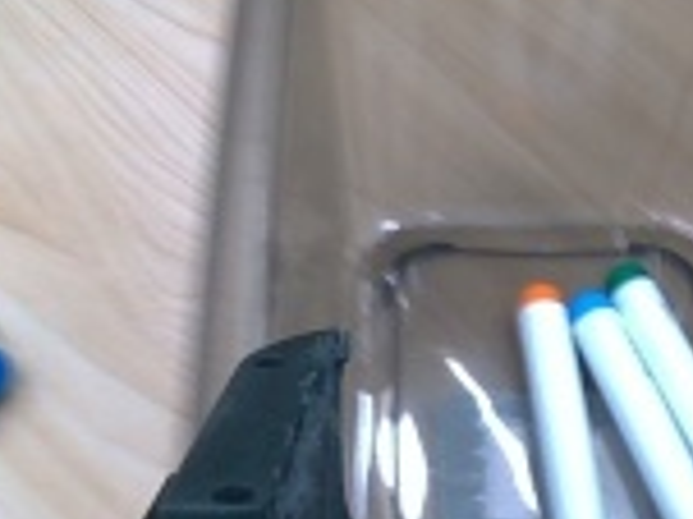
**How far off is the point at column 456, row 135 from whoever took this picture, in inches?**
About 12.3 in.

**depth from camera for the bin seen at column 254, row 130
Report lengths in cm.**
About 17.6 cm.

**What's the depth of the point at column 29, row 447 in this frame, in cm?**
About 28.3 cm.

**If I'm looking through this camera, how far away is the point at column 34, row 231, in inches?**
About 13.1 in.

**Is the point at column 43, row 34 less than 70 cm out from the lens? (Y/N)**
Y.

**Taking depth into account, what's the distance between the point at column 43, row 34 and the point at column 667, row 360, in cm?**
About 26.1 cm.

